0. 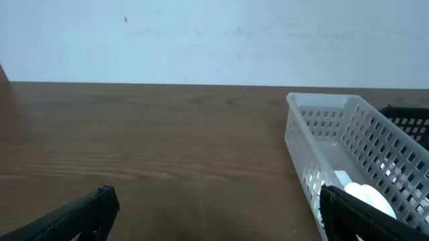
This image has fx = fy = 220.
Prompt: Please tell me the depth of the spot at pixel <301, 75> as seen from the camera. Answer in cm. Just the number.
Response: 60.1

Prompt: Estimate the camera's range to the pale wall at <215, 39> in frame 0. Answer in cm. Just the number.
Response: 54.3

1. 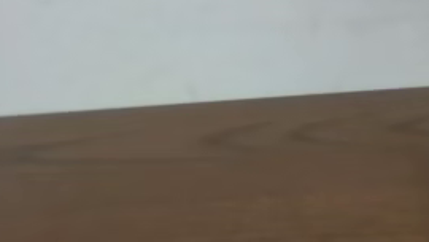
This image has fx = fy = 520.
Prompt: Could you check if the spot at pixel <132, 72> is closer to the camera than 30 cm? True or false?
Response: False

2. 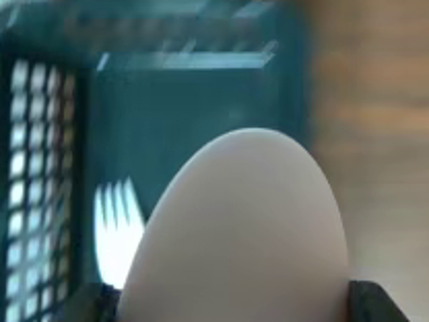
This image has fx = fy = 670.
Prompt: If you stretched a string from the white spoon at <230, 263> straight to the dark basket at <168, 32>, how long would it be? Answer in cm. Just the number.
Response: 20.1

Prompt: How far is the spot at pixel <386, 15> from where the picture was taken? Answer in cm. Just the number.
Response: 31.7

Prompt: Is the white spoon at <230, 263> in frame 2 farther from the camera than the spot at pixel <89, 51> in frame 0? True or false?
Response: False

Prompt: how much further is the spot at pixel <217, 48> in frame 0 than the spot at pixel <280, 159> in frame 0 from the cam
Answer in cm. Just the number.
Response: 19.4

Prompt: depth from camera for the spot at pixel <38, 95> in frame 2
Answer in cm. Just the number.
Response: 29.2

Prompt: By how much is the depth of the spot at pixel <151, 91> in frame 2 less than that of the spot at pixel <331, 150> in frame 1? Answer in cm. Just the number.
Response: 15.5

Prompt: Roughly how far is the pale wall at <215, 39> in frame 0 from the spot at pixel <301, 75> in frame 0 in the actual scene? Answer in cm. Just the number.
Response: 25.8

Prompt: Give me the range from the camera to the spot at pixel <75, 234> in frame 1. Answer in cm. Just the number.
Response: 42.1

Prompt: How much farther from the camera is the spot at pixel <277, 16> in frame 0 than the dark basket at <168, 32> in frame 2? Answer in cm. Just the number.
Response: 23.2

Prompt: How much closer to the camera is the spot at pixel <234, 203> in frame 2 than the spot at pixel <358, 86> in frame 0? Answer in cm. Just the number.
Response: 52.1

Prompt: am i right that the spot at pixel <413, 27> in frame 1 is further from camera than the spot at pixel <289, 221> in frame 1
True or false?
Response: True

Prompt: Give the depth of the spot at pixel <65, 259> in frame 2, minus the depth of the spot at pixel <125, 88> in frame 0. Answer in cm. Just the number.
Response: -25.2

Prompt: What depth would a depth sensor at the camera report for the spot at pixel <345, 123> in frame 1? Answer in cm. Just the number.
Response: 53.8

